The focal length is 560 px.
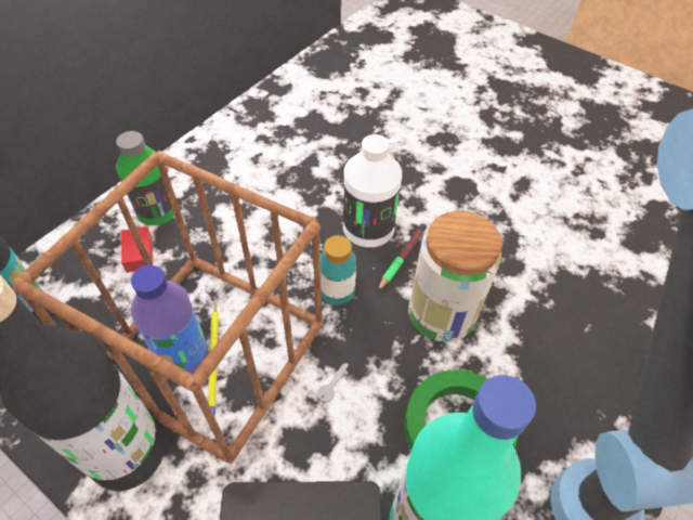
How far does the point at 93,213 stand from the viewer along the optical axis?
513mm

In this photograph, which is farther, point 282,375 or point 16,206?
point 16,206

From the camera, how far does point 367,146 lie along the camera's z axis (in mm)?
635

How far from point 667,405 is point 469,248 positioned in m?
0.220

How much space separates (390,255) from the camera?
2.394 feet

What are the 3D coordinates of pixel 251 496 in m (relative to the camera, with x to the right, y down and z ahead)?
(-0.091, 0.228, 0.544)

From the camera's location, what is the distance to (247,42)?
110.9 centimetres

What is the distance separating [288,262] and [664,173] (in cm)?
28.8

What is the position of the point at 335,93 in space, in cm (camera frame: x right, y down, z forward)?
(-1.9, -27.3, 92.3)

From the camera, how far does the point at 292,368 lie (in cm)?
62.2

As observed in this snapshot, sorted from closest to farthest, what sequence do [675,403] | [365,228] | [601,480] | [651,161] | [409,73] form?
[675,403] → [601,480] → [365,228] → [651,161] → [409,73]

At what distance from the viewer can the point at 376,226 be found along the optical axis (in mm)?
704

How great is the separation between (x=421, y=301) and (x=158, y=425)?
30.8cm

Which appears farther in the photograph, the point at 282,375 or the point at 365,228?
the point at 365,228

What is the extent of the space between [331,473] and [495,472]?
0.851 feet

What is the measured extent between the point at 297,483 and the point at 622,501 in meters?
0.288

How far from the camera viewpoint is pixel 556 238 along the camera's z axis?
0.751 m

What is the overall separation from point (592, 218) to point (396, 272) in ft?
0.954

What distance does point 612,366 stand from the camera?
642 mm

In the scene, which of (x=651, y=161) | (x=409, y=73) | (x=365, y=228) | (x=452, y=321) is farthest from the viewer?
(x=409, y=73)

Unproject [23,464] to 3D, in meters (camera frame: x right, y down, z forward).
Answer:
(-0.325, 0.205, 0.565)

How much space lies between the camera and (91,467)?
1.600 ft

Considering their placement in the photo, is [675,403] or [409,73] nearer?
[675,403]
